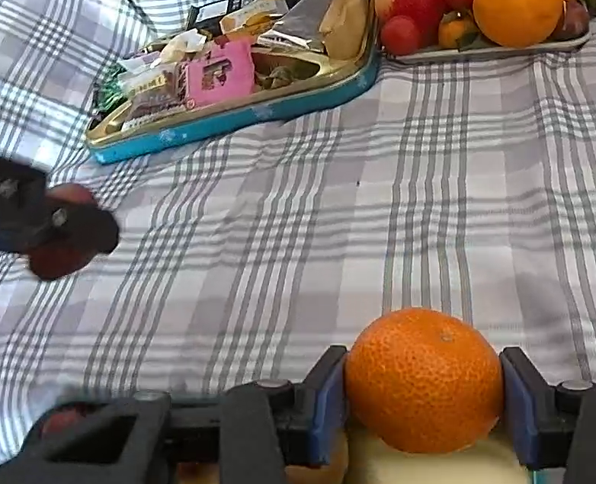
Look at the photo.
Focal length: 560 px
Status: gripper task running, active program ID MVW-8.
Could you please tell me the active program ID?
The active program ID is MVW-8.

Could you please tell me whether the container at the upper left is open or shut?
It is open, so its contents can be seen.

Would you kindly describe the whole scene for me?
A gripper is holding an orange citrus fruit above a table covered with a checked cloth. At the back there is a blue-sided tin of wrapped snacks and a tray of fruit. On the left, a blurry dark gripper part appears beside a reddish round object.

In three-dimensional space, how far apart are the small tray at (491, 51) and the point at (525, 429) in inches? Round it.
17

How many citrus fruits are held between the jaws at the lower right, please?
Just one.

